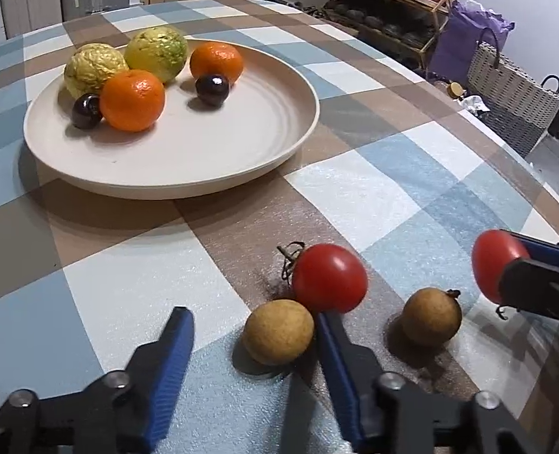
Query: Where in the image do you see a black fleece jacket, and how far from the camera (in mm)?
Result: I can't tell, because I don't see any black fleece jacket.
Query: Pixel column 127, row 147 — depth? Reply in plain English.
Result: Along the camera's viewing axis, pixel column 127, row 147 is 188 mm out.
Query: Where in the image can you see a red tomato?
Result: column 331, row 278
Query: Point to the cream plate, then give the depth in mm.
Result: column 263, row 145, 209 mm
